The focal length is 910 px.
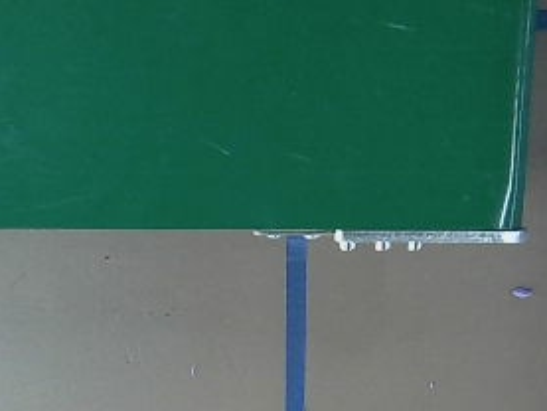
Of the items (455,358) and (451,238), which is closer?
(451,238)

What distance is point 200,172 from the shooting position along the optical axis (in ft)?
1.22

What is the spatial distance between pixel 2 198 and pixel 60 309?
9.3cm

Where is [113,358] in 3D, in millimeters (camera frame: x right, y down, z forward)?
(-80, 76, 449)

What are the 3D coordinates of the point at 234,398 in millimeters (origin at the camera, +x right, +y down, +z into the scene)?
(-20, 98, 456)

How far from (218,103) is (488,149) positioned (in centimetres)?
11.2

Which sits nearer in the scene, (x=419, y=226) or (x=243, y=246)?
(x=419, y=226)

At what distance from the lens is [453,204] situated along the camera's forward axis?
0.38 meters

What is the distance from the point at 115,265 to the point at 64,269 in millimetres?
25

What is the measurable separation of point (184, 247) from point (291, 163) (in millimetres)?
94

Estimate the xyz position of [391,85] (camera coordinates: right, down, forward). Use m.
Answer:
(0.048, -0.048, 0.376)

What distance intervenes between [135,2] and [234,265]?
0.14 meters

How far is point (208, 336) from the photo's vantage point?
0.45m

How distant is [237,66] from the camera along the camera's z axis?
371mm

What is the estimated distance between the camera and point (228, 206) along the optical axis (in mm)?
375

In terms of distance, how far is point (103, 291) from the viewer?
44.5 centimetres

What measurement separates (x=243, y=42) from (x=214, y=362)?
0.544ft

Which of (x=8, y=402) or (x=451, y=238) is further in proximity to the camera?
(x=8, y=402)

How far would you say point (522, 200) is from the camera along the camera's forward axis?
38.5 cm

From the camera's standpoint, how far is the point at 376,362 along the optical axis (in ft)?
1.50

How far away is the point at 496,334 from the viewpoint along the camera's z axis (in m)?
0.46
